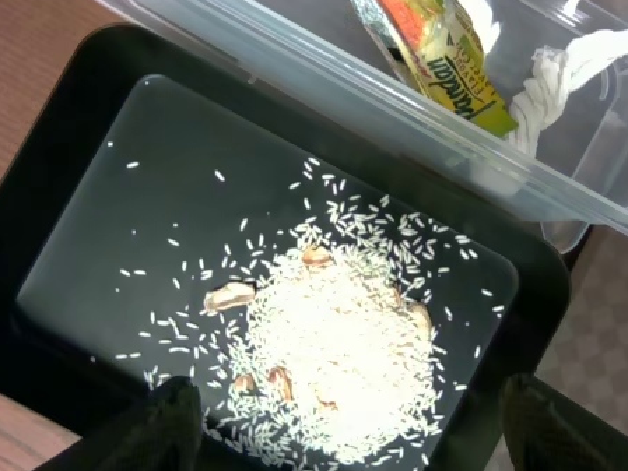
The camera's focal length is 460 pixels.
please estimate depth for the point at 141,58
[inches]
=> 9.9
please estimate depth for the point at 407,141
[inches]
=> 9.2
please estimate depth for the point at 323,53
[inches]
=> 6.2
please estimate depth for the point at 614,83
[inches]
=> 9.9
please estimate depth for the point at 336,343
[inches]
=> 9.9
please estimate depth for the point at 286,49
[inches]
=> 6.4
